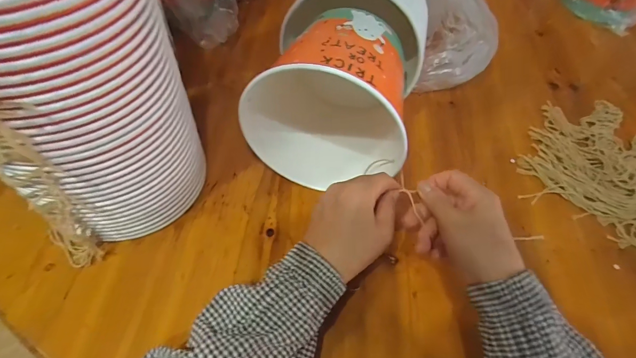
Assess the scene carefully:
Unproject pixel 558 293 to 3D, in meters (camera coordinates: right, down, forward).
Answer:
(0.250, 0.119, 0.359)

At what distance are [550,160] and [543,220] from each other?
87mm

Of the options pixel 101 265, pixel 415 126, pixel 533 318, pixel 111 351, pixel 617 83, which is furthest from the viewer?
pixel 617 83

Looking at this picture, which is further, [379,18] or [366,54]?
[379,18]

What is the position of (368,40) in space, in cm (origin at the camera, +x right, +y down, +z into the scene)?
(4.8, -13.1, 32.4)

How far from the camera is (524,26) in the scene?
624 millimetres

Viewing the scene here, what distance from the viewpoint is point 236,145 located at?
1.402 ft

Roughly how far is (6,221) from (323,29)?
1.191ft

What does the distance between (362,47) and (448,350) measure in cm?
28.7

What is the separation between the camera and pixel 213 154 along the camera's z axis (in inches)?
16.33

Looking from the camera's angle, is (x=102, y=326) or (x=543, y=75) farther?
(x=543, y=75)

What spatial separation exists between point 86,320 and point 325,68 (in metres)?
0.303

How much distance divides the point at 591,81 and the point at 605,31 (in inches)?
6.80

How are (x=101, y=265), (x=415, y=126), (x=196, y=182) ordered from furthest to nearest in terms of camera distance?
1. (x=415, y=126)
2. (x=196, y=182)
3. (x=101, y=265)

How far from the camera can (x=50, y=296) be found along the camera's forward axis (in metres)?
0.311

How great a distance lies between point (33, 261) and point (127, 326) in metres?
0.118

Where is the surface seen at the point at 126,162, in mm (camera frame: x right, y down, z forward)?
(-166, -14, 295)

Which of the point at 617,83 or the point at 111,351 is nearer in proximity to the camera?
the point at 111,351

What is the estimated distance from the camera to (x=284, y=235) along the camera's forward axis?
1.199 feet

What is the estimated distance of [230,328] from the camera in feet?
0.837

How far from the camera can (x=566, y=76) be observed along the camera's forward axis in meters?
0.554

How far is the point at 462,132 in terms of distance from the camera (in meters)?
0.467

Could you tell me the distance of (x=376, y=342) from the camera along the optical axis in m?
0.312
